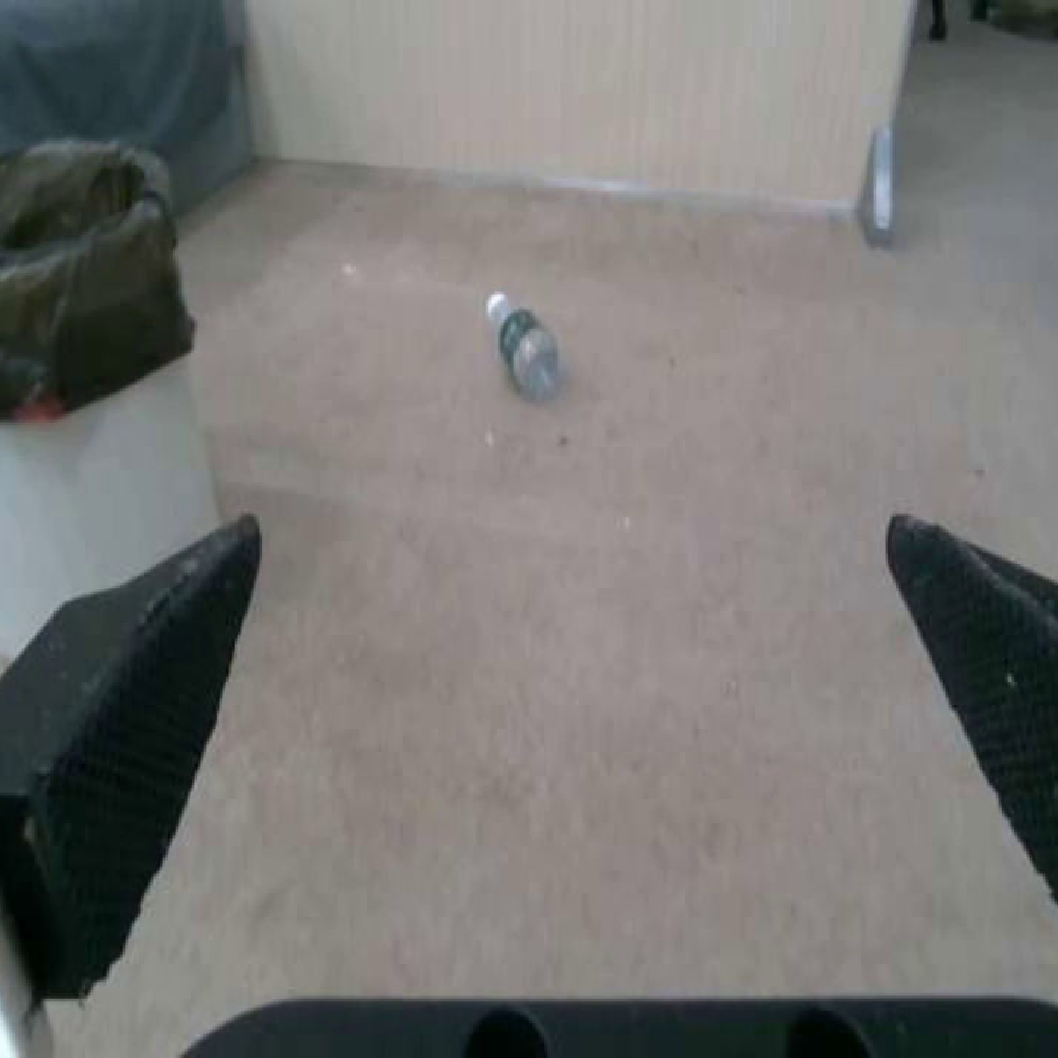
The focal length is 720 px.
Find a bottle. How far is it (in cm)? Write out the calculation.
Location: (525, 343)
Opposite edges: (501, 355), (549, 332)
Size in pixels = √((549 - 501)² + (355 - 332)²) = 53 px
Real size ≈ 6.4 cm
Depth = focal length × real size / size in pixels = 720 × 6.4 / 53 = 86.9 cm
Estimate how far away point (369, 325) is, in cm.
103.0
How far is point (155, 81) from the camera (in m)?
1.20
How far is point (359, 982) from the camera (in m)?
0.41
